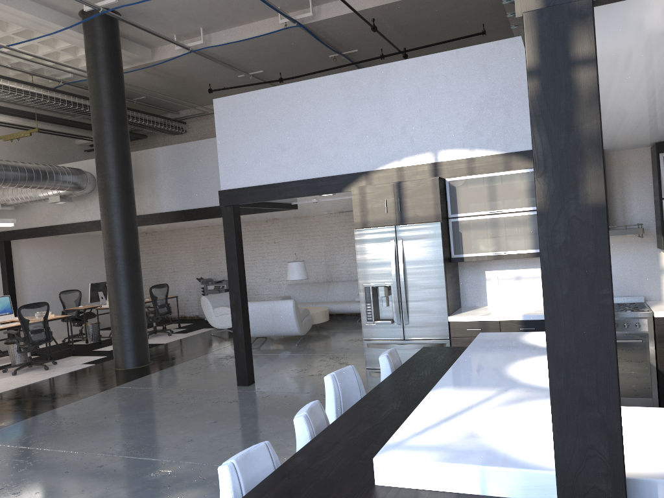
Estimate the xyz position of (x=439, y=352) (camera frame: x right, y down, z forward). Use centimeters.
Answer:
(72, 63, 386)

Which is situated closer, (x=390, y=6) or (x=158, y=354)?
(x=390, y=6)

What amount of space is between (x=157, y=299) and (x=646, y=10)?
11.1 meters

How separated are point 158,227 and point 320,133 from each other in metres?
7.49

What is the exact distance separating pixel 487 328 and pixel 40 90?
9.49 meters

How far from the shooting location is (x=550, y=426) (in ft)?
6.63

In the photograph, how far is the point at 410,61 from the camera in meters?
5.98

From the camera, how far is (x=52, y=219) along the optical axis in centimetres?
1081

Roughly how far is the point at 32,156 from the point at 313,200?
7.68 metres

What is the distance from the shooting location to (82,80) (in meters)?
11.2

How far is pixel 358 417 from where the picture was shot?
8.50 feet

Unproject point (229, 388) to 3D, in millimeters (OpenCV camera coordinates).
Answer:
(-1238, 1578, 6967)

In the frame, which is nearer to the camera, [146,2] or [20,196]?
[146,2]

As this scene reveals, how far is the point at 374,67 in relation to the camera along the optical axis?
613 centimetres

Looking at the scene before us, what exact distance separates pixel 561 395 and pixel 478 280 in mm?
4525

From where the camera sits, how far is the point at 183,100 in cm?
1199

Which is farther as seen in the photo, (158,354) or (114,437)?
(158,354)

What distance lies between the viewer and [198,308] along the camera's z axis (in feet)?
47.1

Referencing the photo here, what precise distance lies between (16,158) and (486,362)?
1208cm

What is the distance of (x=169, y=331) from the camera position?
12.5 meters

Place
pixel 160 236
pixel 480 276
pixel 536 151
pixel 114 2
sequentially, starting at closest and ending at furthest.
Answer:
pixel 536 151, pixel 480 276, pixel 114 2, pixel 160 236

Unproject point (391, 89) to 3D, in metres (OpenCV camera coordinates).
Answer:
(0.63, -1.78, 6.07)

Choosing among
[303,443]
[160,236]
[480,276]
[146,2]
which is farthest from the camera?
[160,236]
